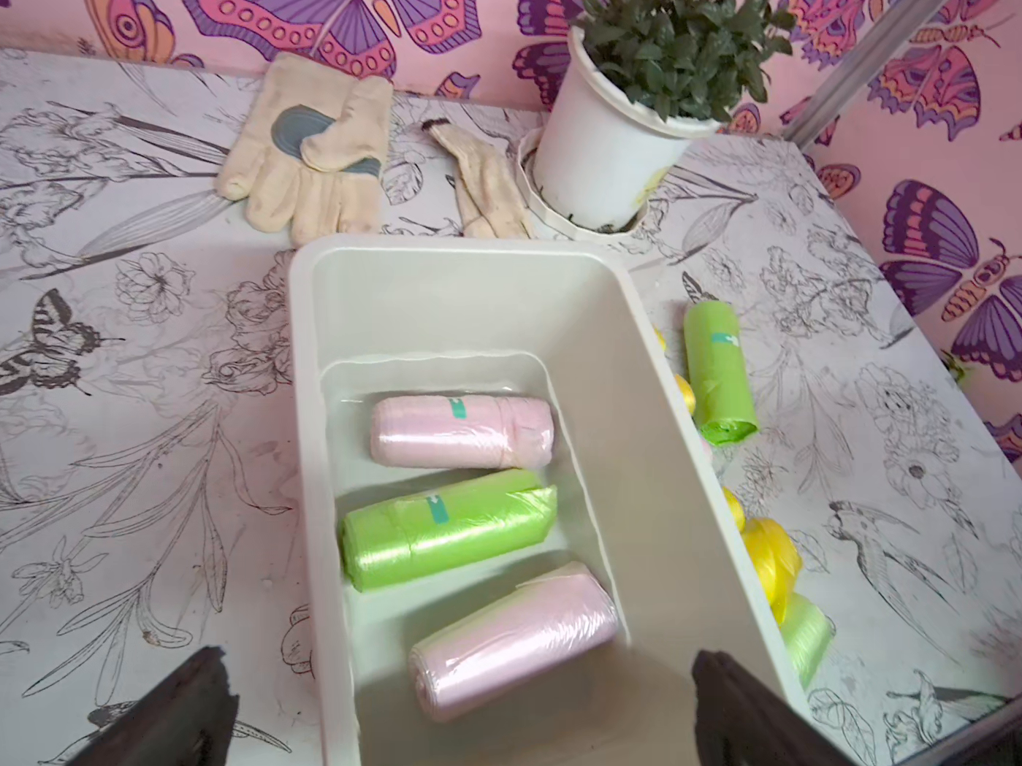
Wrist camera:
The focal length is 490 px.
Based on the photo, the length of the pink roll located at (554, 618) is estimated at fourteen centimetres.
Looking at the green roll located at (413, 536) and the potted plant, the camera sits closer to the green roll.
